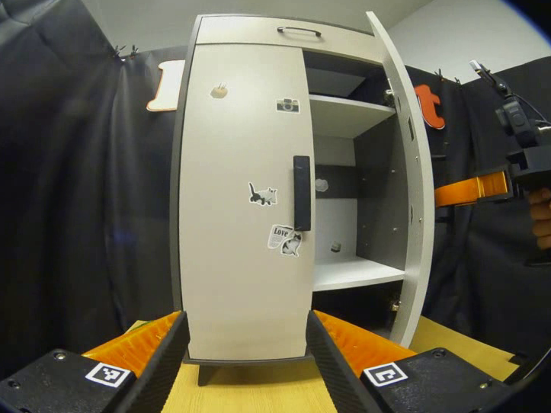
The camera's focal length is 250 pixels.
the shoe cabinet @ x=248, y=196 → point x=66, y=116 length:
63.4 centimeters
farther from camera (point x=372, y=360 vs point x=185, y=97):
point x=185, y=97
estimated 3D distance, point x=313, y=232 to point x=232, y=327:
25.8 centimeters
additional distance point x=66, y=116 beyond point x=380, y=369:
40.5 centimeters
